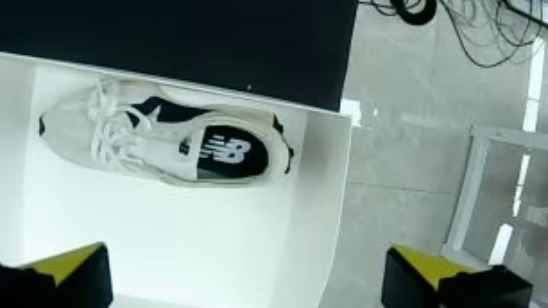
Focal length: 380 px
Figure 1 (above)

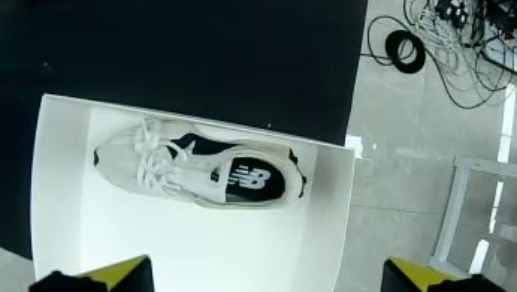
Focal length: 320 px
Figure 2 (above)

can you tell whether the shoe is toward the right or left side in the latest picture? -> left
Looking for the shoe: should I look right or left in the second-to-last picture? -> left
